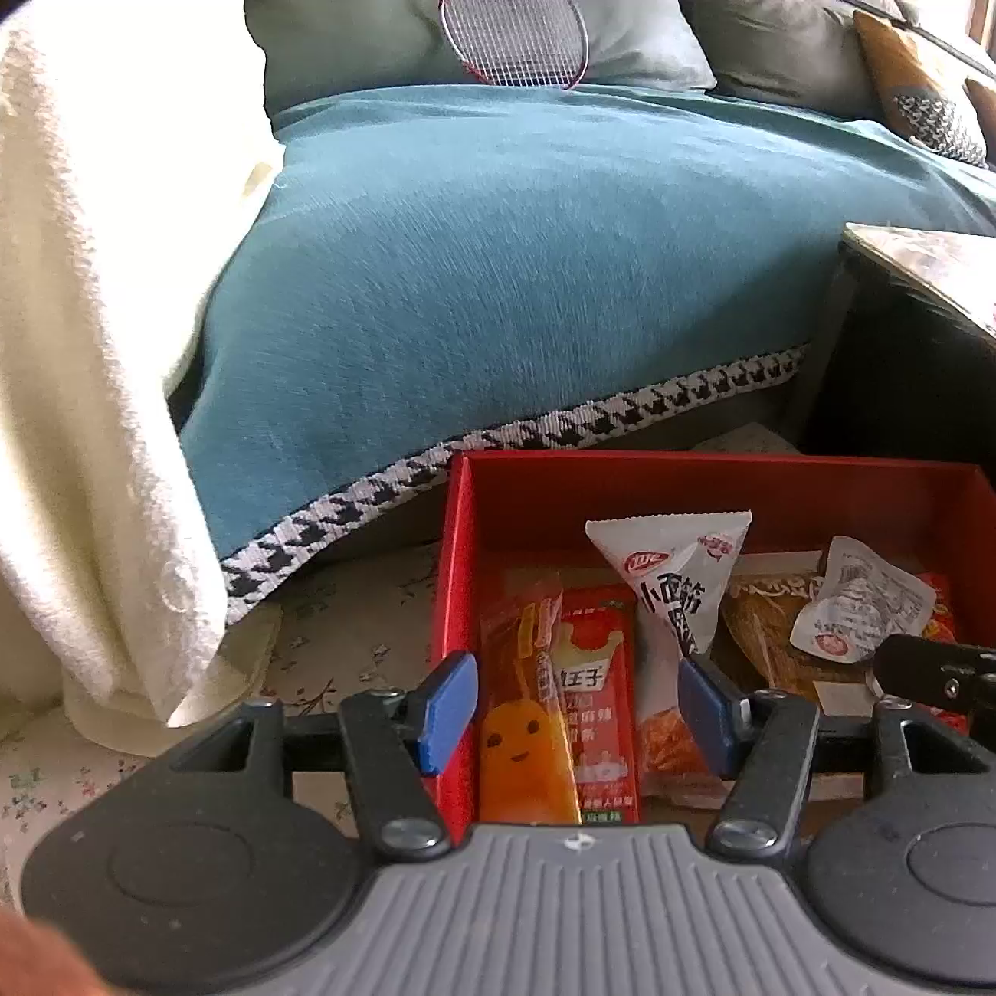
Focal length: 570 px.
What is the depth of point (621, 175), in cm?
25.7
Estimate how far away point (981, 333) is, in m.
0.227
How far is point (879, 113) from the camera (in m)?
0.852
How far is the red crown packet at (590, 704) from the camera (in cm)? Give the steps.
True span ≈ 2.7 cm
Opposite edges: (564, 705), (632, 703)
Span in pixels = √((632 - 564)² + (705 - 703)²) = 68 px
Depth = focal length × true span / span in pixels = 570 × 2.7 / 68 = 22.6 cm
